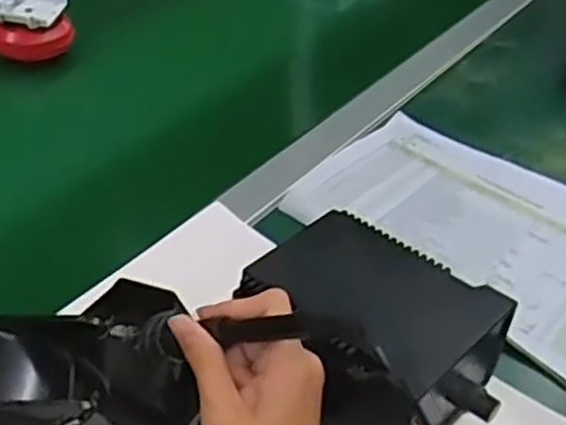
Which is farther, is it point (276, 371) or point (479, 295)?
point (479, 295)

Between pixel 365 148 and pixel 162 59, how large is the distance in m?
0.419

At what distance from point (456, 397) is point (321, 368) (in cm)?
11.0

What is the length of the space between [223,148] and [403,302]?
2.081ft

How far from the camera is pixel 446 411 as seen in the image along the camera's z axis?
47.0 cm

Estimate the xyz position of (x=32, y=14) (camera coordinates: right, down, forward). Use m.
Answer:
(-0.257, -0.203, 0.752)

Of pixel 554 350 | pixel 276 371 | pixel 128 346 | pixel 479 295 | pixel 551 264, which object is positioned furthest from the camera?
pixel 551 264

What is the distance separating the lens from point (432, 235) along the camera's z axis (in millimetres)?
650

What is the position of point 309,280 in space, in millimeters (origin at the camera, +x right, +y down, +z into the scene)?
(18, 47, 527)

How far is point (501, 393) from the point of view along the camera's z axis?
53.5 centimetres

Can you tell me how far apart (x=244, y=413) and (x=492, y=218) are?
0.364 meters

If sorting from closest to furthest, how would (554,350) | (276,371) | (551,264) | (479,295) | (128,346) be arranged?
(276,371) → (128,346) → (479,295) → (554,350) → (551,264)

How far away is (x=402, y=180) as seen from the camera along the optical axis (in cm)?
69.7

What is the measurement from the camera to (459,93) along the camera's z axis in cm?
80.6

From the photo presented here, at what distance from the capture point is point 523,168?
0.711 metres

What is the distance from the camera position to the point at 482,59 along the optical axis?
886 mm

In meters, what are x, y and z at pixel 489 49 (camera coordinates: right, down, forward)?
(0.235, -0.188, 0.903)

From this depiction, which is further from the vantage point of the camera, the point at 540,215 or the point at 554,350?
the point at 540,215

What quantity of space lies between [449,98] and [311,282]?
35.9 cm

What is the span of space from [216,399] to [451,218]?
34.1cm

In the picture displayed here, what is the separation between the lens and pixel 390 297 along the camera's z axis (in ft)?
1.630

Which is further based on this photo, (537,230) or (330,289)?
(537,230)

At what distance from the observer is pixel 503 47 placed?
918 millimetres
